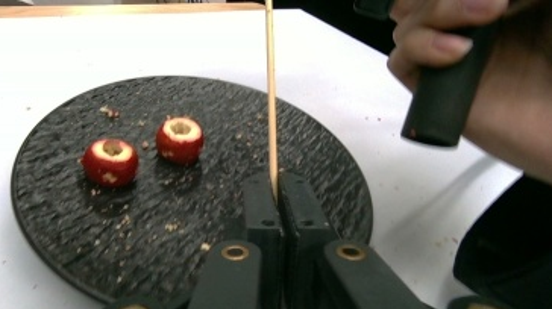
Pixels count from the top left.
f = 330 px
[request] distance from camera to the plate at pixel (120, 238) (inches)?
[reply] Roughly 6.3 in
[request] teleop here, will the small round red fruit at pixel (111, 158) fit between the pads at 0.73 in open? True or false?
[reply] False
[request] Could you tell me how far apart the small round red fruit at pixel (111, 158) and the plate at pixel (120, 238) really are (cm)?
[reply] Roughly 4.6 cm
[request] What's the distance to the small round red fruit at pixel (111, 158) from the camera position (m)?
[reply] Roughly 0.178 m
